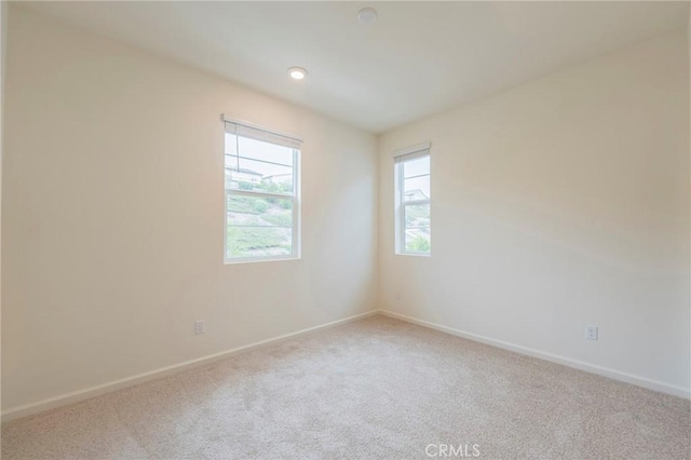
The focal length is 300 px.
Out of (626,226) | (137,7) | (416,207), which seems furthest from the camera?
(416,207)

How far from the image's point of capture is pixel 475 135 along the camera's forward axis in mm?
3205

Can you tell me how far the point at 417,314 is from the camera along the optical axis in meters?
3.74

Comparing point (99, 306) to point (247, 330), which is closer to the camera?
point (99, 306)

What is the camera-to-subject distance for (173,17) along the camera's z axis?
2.01 meters

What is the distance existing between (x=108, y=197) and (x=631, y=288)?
12.9ft

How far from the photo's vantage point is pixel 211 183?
2676 mm

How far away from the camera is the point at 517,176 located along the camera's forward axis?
2896mm

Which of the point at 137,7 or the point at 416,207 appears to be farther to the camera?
the point at 416,207

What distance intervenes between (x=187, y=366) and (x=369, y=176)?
2958 millimetres

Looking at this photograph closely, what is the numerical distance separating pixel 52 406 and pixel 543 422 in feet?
10.2

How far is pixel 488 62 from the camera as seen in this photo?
2.49 metres

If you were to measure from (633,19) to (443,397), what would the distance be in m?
2.85

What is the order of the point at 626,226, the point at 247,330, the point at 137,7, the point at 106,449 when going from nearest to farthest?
the point at 106,449, the point at 137,7, the point at 626,226, the point at 247,330

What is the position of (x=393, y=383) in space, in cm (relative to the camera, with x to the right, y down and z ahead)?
(37, 117, 230)

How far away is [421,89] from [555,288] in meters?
2.21

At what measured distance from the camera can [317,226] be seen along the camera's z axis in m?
3.50

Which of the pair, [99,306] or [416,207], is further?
[416,207]

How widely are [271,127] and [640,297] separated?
135 inches

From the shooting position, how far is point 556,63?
2.50 m

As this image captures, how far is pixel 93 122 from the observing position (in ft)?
6.97

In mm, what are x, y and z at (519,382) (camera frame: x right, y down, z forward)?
(1323, 1159, 2291)

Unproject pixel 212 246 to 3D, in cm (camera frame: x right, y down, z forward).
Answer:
(-118, 15, 268)
